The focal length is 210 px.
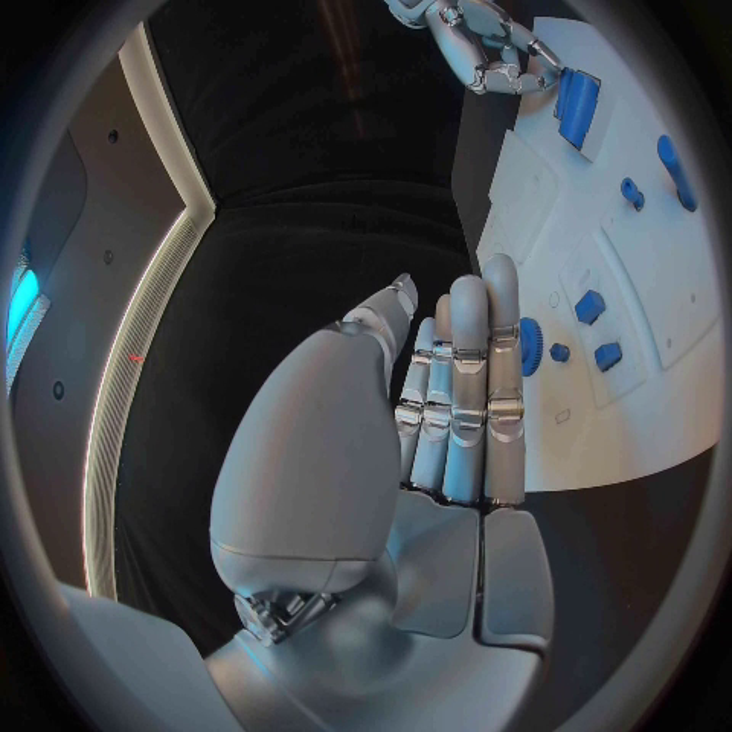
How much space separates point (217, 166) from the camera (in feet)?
3.26

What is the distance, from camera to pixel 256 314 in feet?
2.50

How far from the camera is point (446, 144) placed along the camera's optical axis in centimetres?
70.2

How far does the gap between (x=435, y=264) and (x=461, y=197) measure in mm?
250

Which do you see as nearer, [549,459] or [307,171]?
[549,459]

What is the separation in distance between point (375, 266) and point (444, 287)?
10.30 inches

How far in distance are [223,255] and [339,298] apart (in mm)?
853

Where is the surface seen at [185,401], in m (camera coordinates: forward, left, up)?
(0.692, 0.808, -0.125)

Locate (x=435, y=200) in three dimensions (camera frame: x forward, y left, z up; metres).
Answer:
(0.832, -0.312, 0.628)

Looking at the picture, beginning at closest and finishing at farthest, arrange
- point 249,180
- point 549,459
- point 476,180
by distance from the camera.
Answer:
point 549,459, point 476,180, point 249,180

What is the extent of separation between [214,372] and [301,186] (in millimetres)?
996

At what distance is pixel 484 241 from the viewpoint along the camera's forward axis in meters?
0.35

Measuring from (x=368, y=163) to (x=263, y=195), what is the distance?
755 millimetres

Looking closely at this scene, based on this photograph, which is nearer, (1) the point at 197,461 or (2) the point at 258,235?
(1) the point at 197,461

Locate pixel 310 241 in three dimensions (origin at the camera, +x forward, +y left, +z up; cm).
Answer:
(85.4, 26.7, 45.3)

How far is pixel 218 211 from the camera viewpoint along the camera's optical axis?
122.5 centimetres

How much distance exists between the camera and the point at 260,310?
0.77 meters

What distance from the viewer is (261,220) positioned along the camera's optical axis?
101.2 cm

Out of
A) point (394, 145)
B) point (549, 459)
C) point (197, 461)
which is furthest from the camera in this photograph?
point (394, 145)

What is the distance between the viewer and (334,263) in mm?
784

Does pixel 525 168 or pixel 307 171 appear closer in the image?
pixel 525 168

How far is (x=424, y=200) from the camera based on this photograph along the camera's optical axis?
84.1 centimetres

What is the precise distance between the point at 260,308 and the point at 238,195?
1074mm
